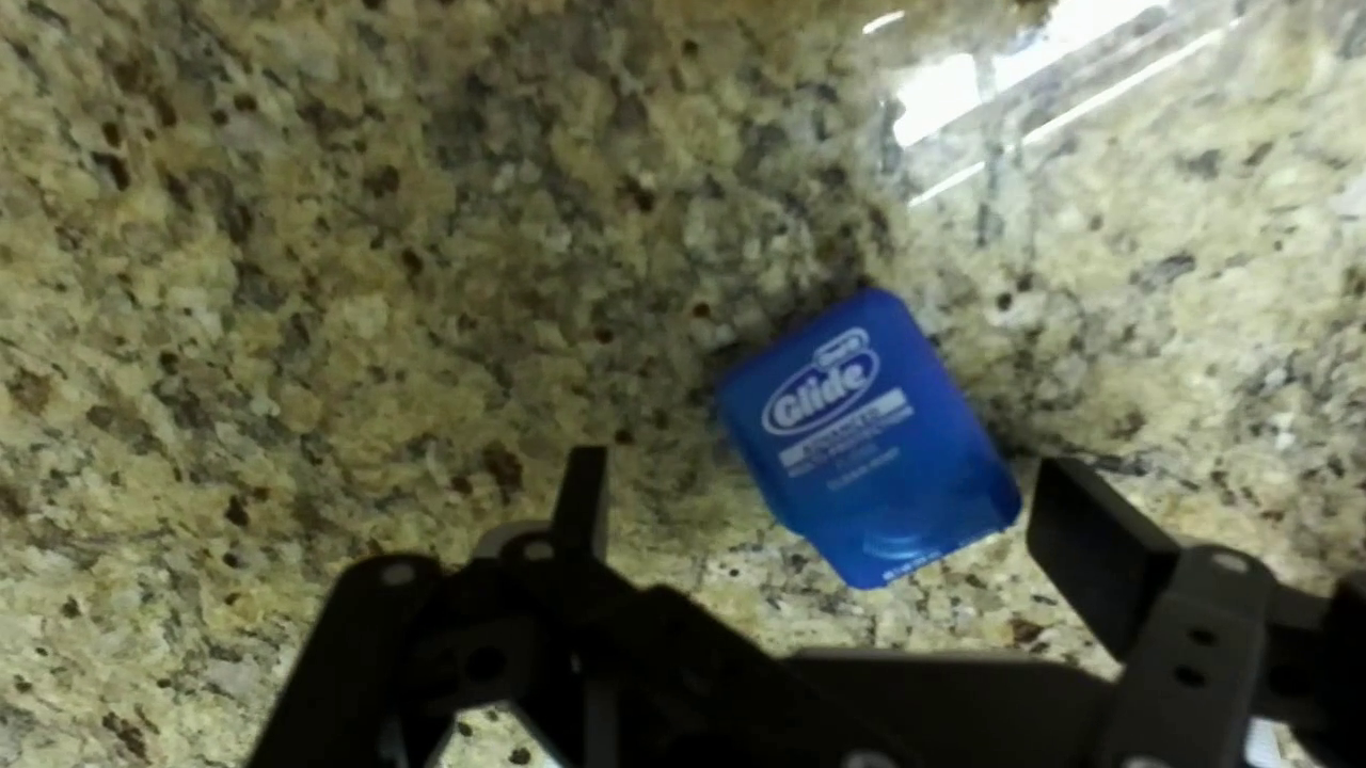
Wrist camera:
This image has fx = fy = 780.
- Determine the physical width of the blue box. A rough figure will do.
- Around 4 centimetres across.
